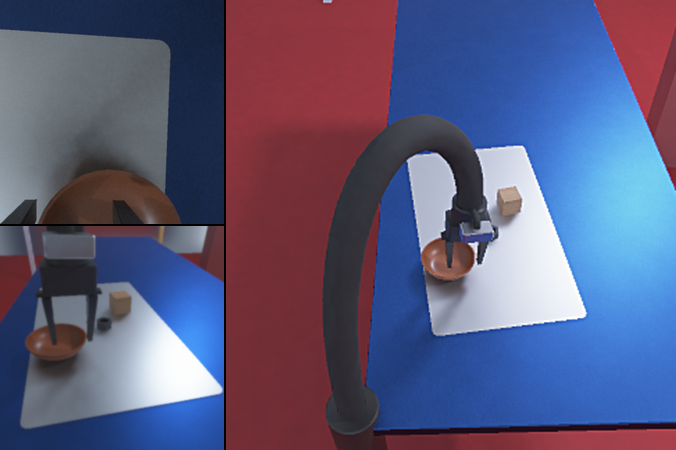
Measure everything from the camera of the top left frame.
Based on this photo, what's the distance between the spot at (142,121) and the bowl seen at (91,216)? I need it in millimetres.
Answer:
Roughly 92 millimetres.
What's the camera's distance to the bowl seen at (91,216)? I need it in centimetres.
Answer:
Depth: 19.0 centimetres.
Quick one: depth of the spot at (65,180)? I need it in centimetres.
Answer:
Roughly 18.9 centimetres.
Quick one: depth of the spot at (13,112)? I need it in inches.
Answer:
I'd estimate 7.1 inches.
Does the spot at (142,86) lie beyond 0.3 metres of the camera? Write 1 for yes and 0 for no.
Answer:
0
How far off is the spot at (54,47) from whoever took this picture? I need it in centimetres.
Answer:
The camera is 18.5 centimetres from the spot at (54,47).
